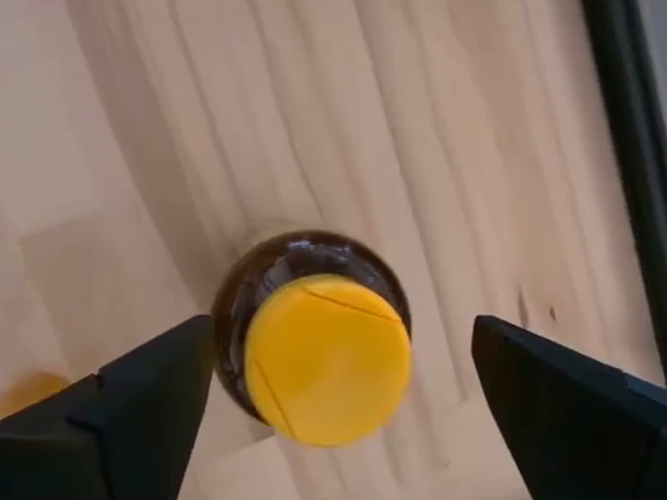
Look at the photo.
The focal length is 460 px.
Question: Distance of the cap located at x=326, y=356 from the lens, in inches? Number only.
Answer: 4.9

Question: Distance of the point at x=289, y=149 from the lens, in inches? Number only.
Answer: 9.9

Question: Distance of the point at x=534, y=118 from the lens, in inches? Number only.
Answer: 11.0

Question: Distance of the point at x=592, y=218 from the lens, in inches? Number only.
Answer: 11.6

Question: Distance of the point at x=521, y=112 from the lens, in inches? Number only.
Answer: 10.9

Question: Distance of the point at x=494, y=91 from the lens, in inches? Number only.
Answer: 10.8

